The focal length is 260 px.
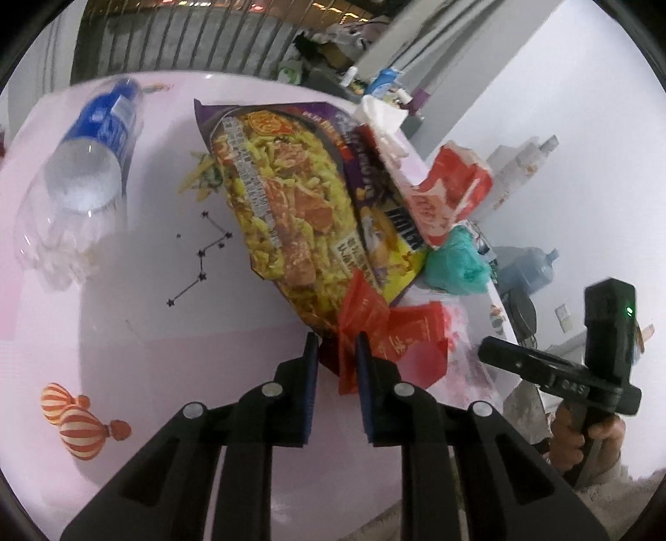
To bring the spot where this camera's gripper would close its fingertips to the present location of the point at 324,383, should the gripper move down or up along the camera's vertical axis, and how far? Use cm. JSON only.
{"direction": "down", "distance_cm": 2.7}

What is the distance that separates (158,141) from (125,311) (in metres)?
0.179

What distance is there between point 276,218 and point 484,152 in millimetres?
1807

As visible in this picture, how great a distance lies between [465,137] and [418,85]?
446 millimetres

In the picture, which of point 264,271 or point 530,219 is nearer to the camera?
point 264,271

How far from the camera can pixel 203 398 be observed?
0.361 feet

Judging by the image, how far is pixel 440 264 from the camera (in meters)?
0.213

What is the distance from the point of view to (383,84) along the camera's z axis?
2.778ft

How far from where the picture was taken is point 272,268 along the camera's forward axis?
5.49 inches

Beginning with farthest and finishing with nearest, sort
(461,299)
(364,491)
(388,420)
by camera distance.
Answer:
(461,299)
(364,491)
(388,420)

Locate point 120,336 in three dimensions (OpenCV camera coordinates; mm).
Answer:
(-117, 31, 102)

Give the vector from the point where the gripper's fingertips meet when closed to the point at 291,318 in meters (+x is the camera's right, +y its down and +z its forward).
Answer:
(-0.026, -0.010, 0.028)

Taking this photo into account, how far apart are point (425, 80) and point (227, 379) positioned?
5.718ft

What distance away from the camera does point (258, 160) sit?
14.8 cm

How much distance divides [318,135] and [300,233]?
3.50 inches

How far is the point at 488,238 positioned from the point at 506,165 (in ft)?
1.753

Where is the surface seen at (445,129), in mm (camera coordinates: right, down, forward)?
(622, -840, 1151)

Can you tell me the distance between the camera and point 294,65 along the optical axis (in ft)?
5.068

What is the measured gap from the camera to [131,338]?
105 millimetres

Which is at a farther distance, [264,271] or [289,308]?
[289,308]

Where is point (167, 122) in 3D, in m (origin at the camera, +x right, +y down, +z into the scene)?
(-0.184, -0.174, 0.200)

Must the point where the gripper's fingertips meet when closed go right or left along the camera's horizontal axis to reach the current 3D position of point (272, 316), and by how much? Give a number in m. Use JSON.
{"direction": "left", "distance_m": 0.038}

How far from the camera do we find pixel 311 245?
0.151 metres

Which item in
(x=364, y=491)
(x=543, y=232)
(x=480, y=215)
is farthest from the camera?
(x=480, y=215)

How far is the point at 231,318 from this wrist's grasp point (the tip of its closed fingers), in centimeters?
6.2

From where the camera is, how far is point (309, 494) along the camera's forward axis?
102mm
